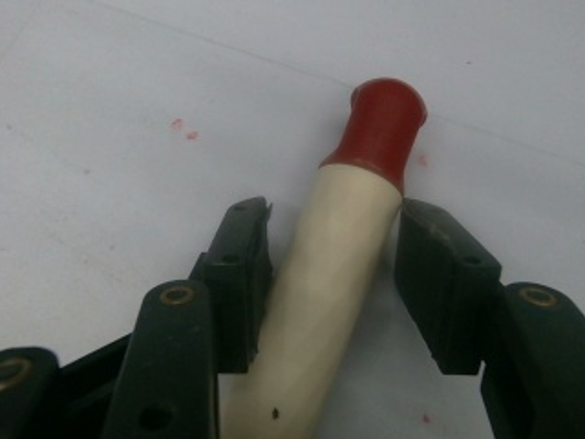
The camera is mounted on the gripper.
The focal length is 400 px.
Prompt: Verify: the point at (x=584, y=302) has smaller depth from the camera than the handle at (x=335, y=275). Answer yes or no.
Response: No

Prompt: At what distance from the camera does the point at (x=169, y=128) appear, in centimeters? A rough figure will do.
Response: 12

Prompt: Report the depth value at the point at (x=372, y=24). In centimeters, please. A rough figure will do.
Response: 14

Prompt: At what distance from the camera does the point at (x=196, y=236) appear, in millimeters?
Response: 113

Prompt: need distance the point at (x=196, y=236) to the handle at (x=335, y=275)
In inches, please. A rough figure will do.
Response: 2

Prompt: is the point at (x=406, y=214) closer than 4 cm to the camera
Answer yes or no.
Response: No

